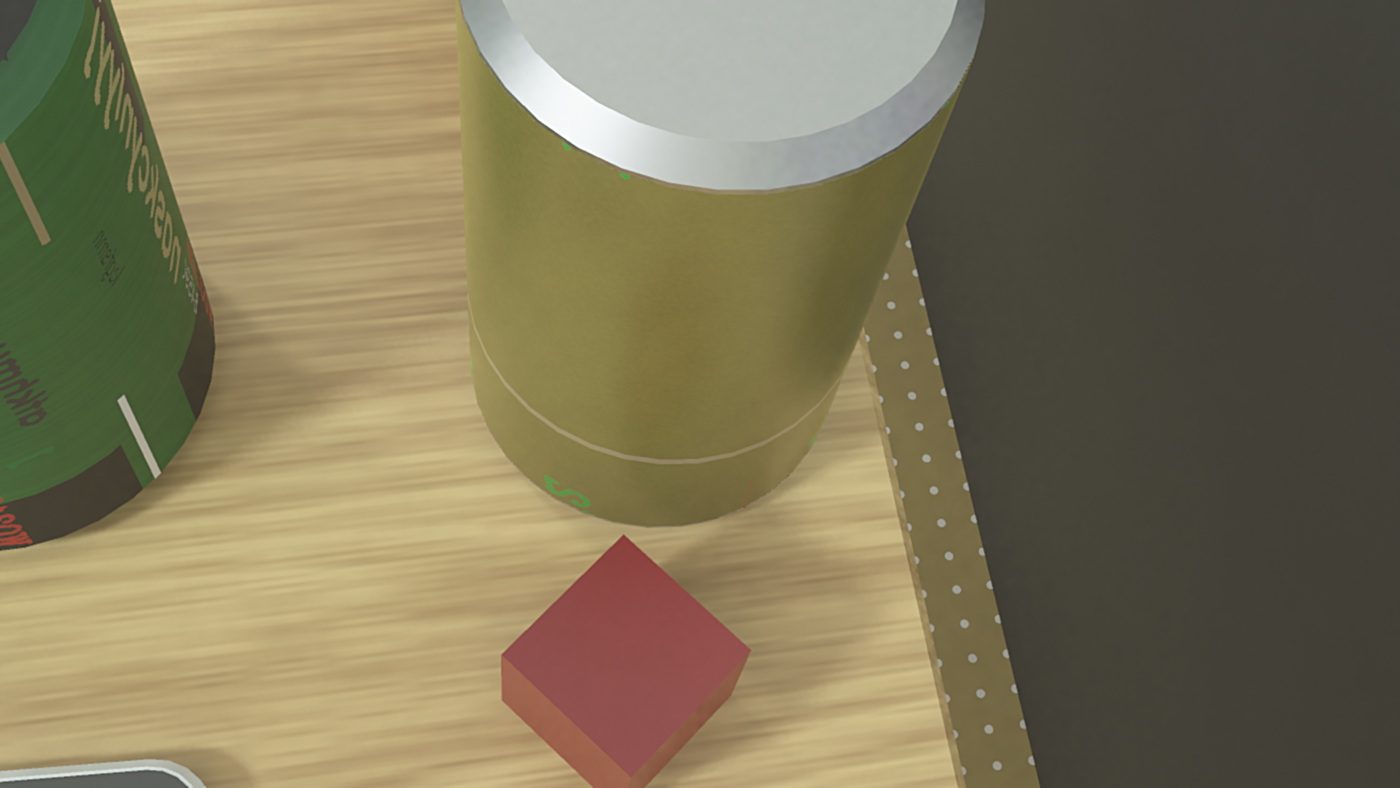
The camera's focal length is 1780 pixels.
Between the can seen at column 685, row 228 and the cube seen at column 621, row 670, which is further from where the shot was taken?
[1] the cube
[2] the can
[1] the cube
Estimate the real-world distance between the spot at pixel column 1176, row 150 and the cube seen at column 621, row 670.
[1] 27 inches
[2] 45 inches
[1] 27 inches
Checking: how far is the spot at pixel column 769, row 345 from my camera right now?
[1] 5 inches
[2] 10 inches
[2] 10 inches
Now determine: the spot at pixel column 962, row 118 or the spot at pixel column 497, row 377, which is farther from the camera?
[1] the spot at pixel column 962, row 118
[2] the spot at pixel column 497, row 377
[1] the spot at pixel column 962, row 118
